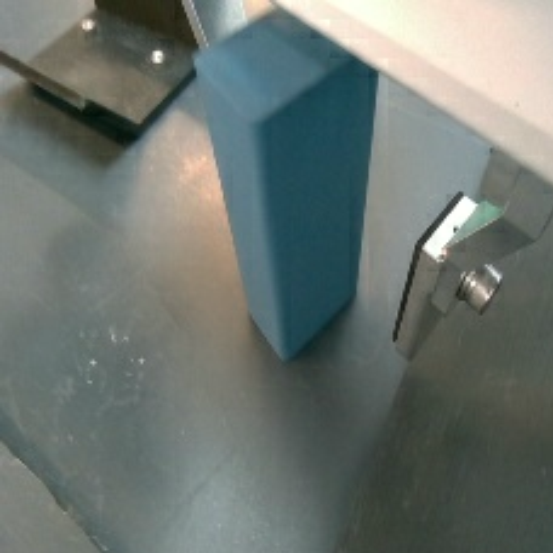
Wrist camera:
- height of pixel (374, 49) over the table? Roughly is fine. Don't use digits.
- twelve centimetres
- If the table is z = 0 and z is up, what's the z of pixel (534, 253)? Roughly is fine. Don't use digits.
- four centimetres
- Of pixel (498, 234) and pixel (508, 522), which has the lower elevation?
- pixel (508, 522)
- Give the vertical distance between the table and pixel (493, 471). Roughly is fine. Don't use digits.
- five centimetres
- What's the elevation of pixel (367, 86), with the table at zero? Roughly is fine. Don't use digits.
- nine centimetres
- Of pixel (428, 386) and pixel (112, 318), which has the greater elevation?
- pixel (428, 386)
